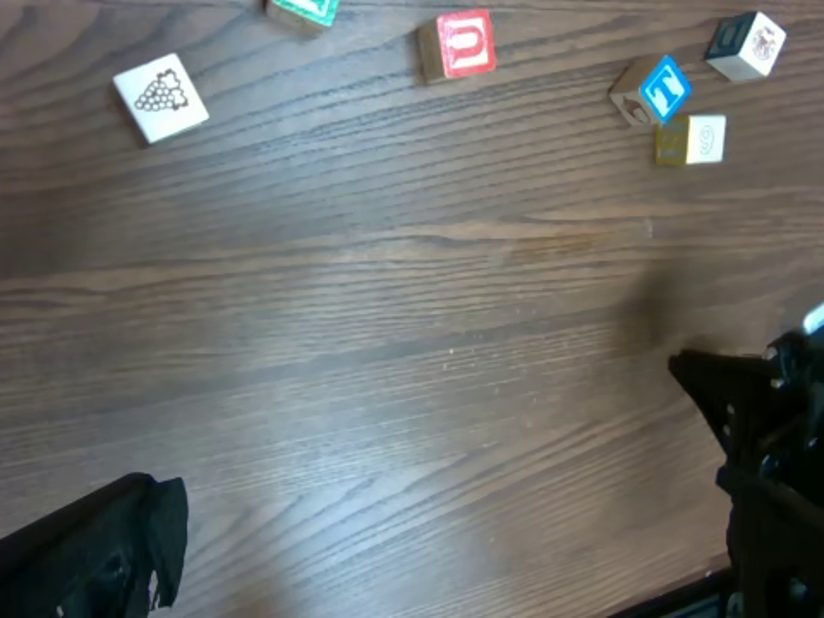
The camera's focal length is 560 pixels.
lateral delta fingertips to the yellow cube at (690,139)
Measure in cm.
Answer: 16.5 to the right
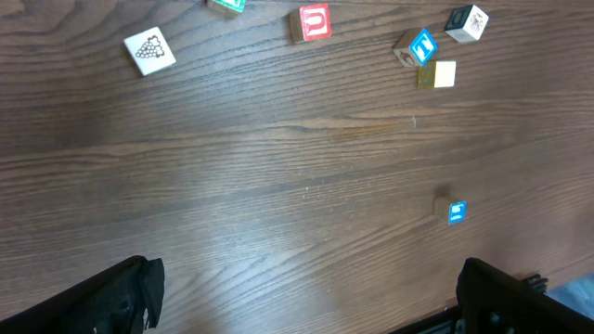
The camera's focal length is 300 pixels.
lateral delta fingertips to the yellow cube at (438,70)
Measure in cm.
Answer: 16.8 to the right
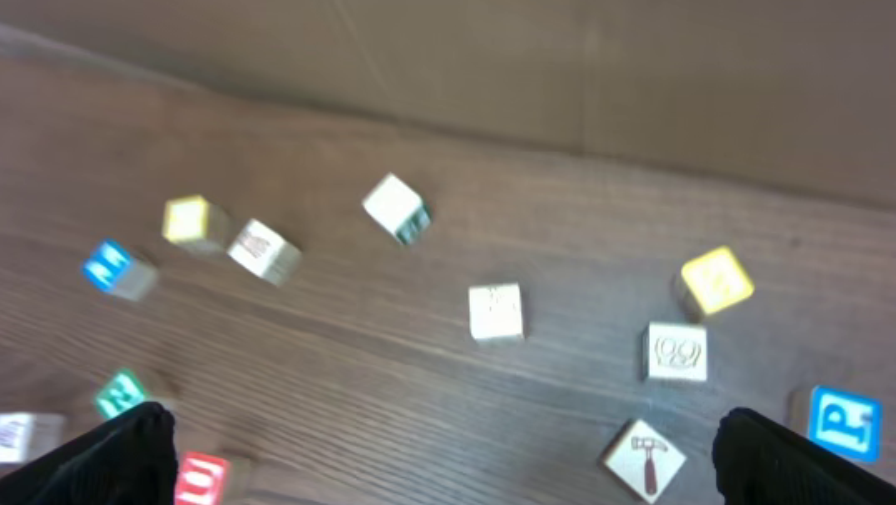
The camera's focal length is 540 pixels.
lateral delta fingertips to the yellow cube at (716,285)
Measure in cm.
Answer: 14.3 to the right
